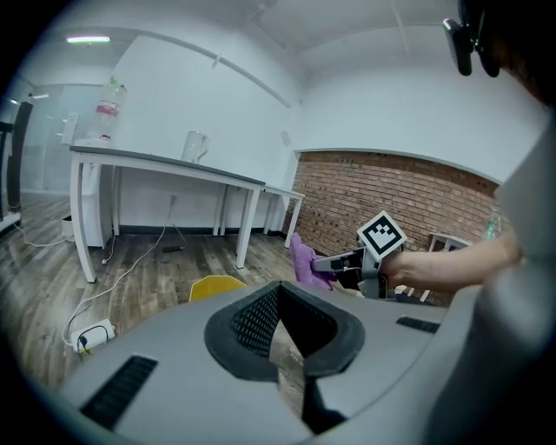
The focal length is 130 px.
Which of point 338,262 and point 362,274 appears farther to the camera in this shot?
point 338,262

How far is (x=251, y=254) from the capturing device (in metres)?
1.38

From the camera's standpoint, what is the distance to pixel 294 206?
2.04m

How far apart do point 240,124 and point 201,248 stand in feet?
4.79

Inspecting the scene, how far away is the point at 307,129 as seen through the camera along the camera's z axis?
174.3 centimetres

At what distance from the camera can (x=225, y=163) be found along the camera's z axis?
1385 millimetres

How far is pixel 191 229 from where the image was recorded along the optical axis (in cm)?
136.5

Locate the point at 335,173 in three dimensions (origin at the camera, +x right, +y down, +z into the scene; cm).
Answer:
(74.7, -59.0, 156.6)

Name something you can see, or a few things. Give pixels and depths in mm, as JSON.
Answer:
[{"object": "bin", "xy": [215, 286], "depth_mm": 496}, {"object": "cloth", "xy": [303, 260], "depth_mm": 291}]

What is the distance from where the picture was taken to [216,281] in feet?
1.64

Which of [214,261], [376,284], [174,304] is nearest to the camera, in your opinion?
[376,284]

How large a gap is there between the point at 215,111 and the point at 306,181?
1.48m

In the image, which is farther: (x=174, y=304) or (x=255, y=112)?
(x=255, y=112)

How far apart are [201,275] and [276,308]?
3.239 ft

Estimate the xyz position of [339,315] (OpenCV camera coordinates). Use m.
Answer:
(0.032, 0.052, 0.056)

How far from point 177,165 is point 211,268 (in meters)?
0.79

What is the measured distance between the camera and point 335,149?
1.49 m

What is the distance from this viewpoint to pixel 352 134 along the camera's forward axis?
4.252 feet
